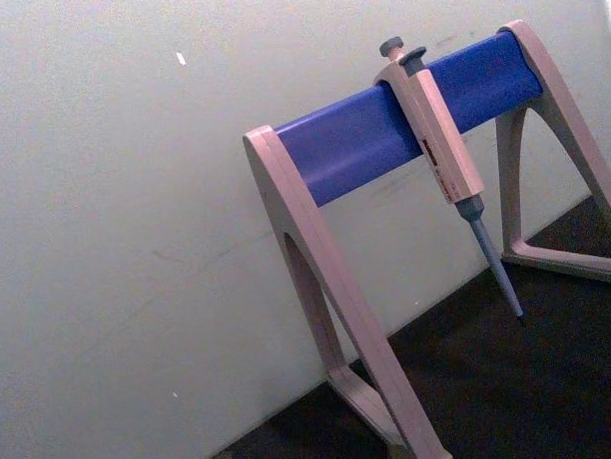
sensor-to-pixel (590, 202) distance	542 millimetres.
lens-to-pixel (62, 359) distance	380 millimetres.
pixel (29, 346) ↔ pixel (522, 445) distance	430 millimetres.
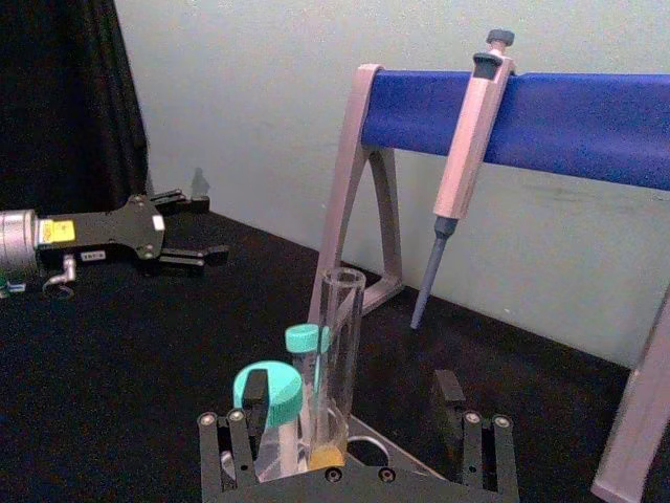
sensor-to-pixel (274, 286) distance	558 millimetres.
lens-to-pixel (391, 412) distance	354 millimetres.
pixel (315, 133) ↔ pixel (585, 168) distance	396 millimetres.
